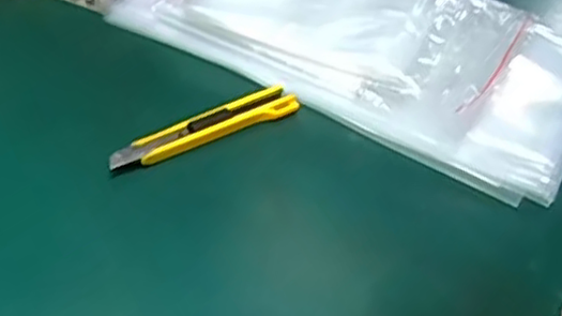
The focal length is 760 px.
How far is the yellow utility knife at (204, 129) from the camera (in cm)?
46.5
